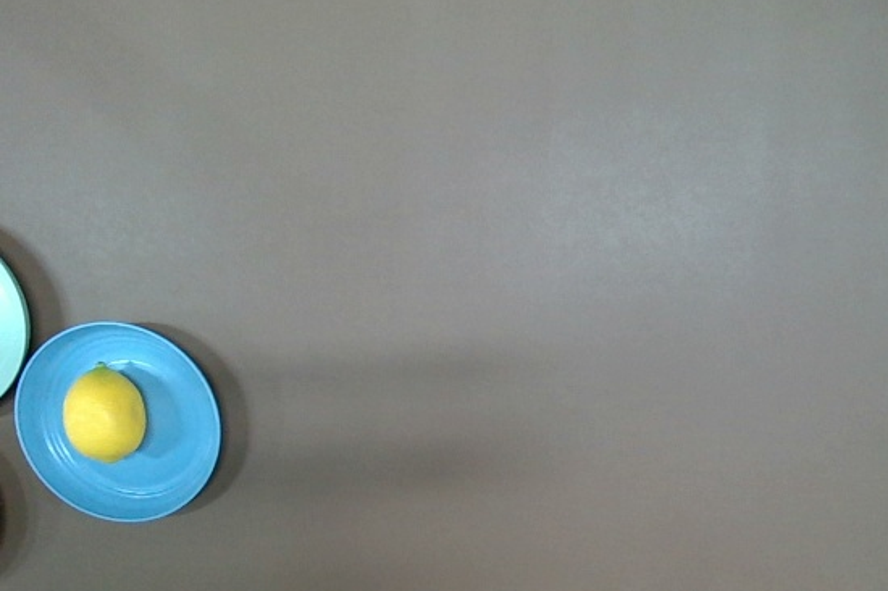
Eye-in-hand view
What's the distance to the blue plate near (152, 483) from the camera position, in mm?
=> About 621 millimeters.
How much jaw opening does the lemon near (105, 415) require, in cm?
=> About 8 centimeters.
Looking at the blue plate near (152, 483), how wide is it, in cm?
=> About 20 centimeters.
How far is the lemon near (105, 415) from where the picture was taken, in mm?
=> About 560 millimeters.
